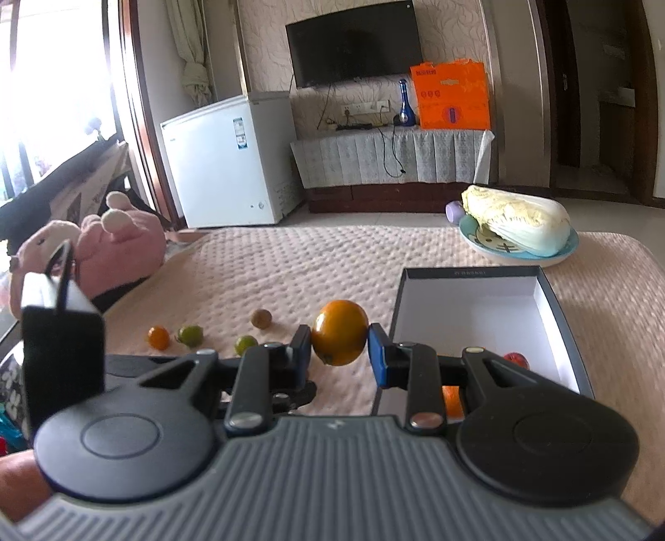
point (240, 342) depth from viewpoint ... 31.6 cm.
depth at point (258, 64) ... 204.5 cm.
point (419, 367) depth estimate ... 7.9 cm.
